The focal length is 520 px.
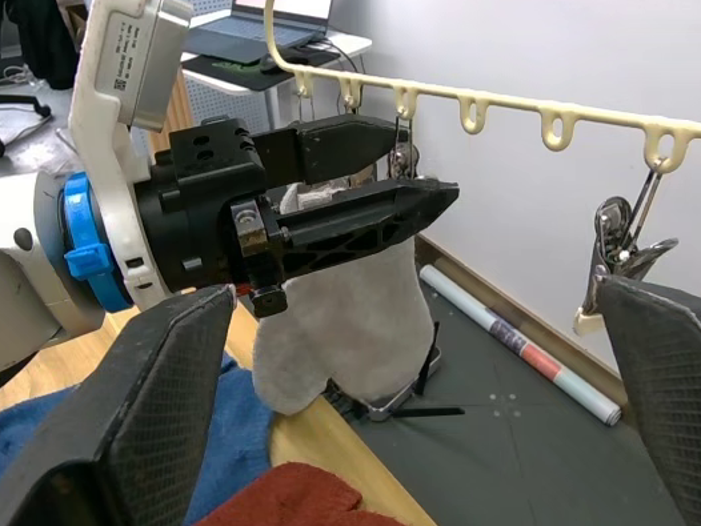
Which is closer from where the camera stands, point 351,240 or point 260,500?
point 351,240

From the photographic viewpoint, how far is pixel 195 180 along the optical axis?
0.172m

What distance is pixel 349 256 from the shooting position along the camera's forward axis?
0.634ft

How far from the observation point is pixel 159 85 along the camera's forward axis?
164 mm

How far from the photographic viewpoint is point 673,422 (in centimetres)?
7.8

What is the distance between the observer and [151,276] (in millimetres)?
176

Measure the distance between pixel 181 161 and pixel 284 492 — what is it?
0.241m

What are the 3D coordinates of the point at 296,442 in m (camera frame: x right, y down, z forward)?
(-0.037, 0.127, 0.375)

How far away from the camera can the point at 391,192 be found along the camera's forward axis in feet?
0.630

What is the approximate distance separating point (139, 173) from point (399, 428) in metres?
0.967

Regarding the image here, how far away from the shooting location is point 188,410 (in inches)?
3.20

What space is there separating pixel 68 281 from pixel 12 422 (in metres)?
0.263

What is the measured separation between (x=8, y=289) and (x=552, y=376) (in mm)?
1113

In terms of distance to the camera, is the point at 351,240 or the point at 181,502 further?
the point at 351,240

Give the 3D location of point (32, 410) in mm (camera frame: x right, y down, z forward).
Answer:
(-227, 105, 385)

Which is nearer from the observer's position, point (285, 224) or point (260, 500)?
point (285, 224)

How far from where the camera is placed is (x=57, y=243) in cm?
17.9

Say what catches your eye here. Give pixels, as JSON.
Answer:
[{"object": "light grey sock", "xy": [336, 325]}]
